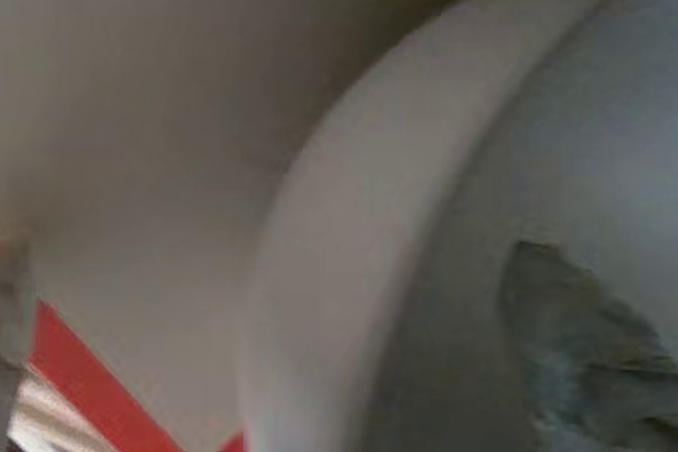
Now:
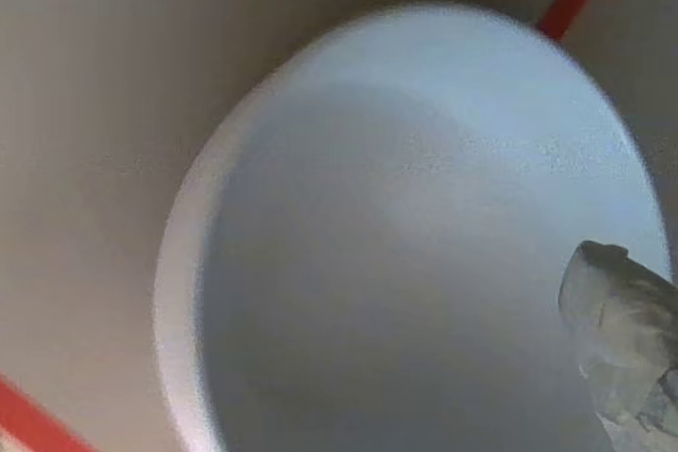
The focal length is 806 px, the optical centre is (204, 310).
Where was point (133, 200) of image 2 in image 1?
[243, 68]
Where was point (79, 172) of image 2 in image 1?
[183, 10]
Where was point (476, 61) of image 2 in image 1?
out of view
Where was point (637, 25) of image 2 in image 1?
out of view
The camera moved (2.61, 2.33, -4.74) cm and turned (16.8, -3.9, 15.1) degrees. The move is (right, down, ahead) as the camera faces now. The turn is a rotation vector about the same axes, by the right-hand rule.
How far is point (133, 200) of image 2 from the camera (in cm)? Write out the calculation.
In image 1: (243, 68)
Lens distortion: small
Without the rotation = (243, 68) rotated by (-16.8, 3.9, -15.1) degrees = (263, 300)
Shift in x = 263 - 133 = 130 px
Pixels from centre = 263 - 204 = 59 px
Depth = (focal length · move right - pixels from centre · move ahead) / shift = (806 · 2.61 - 59 · (-4.74)) / 130 = (2103.66 - (-279.66)) / 130 = 2383.32 / 130 = 18.3 cm
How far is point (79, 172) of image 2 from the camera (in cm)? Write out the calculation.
In image 1: (183, 10)
Lens distortion: small
Without the rotation = (183, 10) rotated by (-16.8, 3.9, -15.1) degrees = (195, 265)
Shift in x = 195 - 79 = 116 px
Pixels from centre = 195 - 204 = -9 px
Depth = (focal length · move right - pixels from centre · move ahead) / shift = (806 · 2.61 - (-9) · (-4.74)) / 116 = (2103.66 - 42.66) / 116 = 2061 / 116 = 17.8 cm
